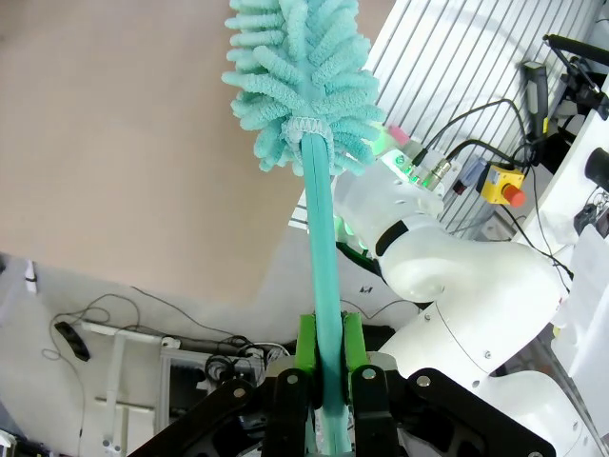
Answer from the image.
distance from the duster handle seen at (322,238) to the spot at pixel (441,252): 29.5 cm
camera range to the duster handle seen at (322,238): 12.8 cm
the spot at pixel (382,301) minus the spot at pixel (109,208) depth: 152.4 cm
point-to-point distance the spot at pixel (231,352)–the spot at pixel (307,191): 188.5 cm
farther object (the spot at pixel (441,252) | the spot at pixel (307,191)): The spot at pixel (441,252)
the spot at pixel (20,251) camera distance: 39.3 cm
the spot at pixel (40,430) z distance from camera: 238.1 cm
the spot at pixel (231,352) camera distance: 183.5 cm
